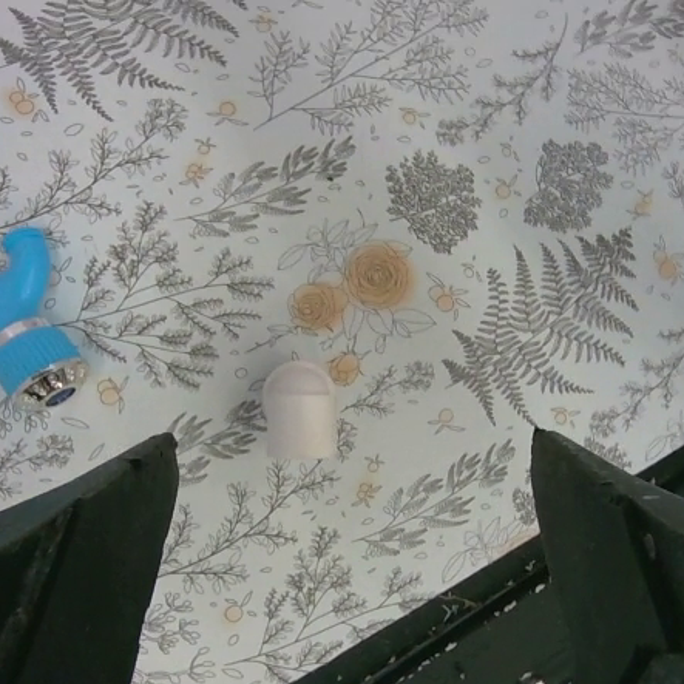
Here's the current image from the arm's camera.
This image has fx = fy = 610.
Turned upside down by a half turn, would the image show the blue faucet in its right half? yes
If a visual-servo error is the white plastic fitting's pixel position minus the blue faucet's, does the x part of that error point right or left? right
